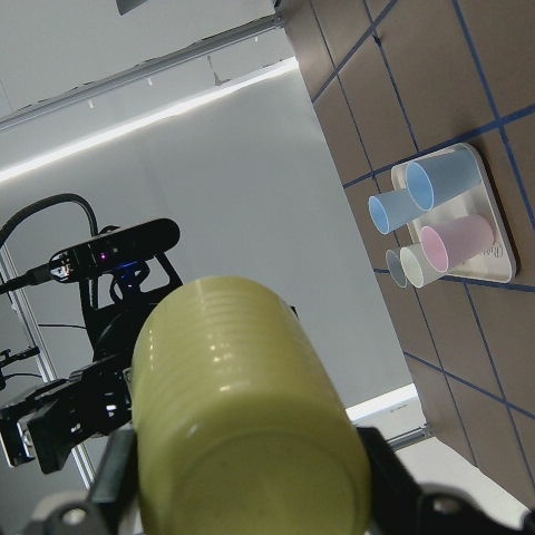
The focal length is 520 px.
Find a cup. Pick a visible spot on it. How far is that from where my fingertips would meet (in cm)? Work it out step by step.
Where the fingertips would meet: pixel (244, 454), depth ≈ 16.0 cm
Cup: pixel (450, 242), depth ≈ 77.6 cm
Ahead = object depth - fingertip depth = 77.6 - 16.0 = 61.6 cm
Right of the fingertips ≈ 35.4 cm
Down from the fingertips ≈ -9.5 cm
Total distance = √(ahead² + right² + down²) = √(61.6² + 35.4² + (-9.5)²) = 71.7 cm
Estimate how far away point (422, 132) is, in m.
0.881
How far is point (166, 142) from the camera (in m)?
2.563
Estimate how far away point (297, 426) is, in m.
0.116
